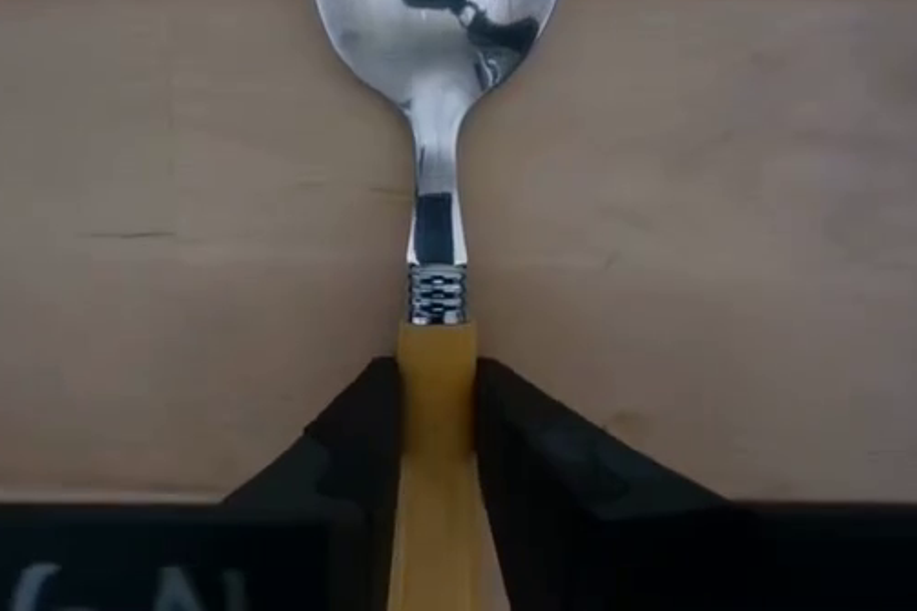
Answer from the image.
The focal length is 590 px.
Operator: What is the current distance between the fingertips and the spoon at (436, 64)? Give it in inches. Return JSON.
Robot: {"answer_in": 2.2}
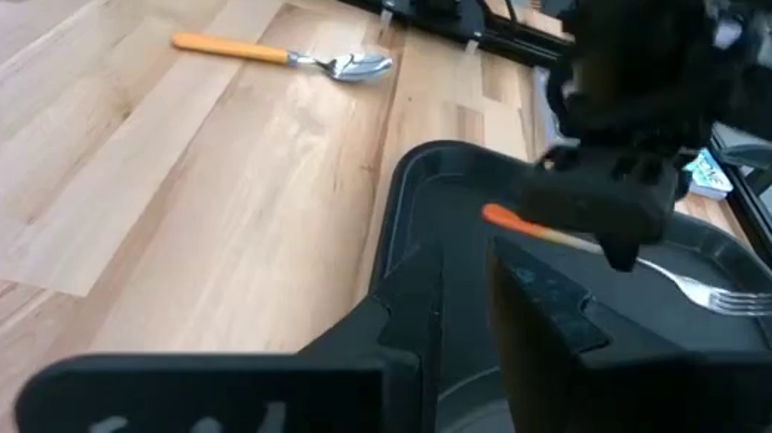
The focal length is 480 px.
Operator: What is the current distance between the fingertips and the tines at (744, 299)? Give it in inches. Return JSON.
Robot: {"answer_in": 16.5}
